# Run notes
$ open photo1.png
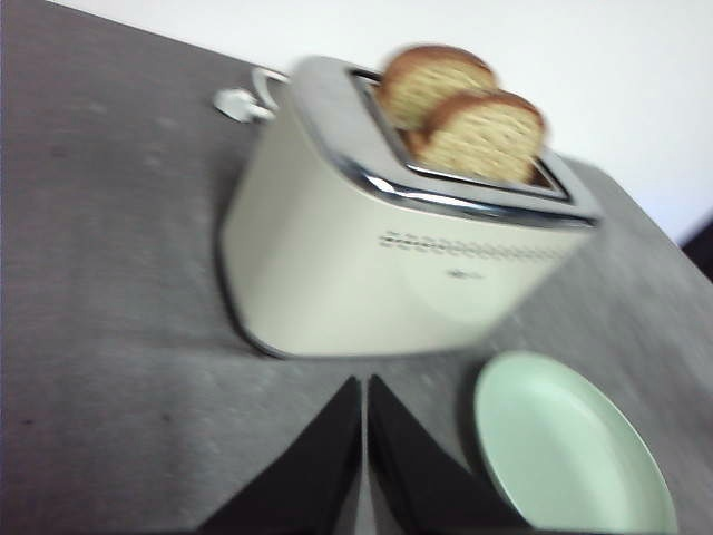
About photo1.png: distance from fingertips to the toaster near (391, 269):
20 centimeters
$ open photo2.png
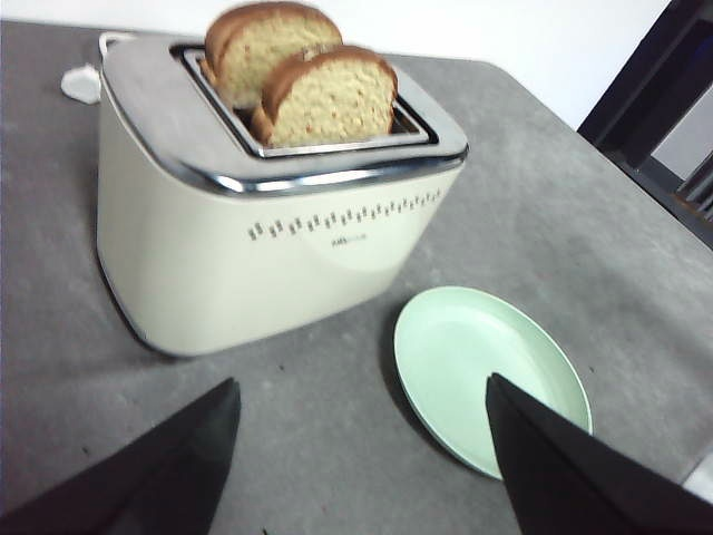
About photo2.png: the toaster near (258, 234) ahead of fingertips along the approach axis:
18 centimeters
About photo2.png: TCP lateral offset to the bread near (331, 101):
2 centimeters left
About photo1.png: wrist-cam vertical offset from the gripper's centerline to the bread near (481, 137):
3 centimeters up
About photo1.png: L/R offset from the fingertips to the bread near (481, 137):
8 centimeters right
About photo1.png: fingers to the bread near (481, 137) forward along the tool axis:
24 centimeters
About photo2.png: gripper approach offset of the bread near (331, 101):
24 centimeters
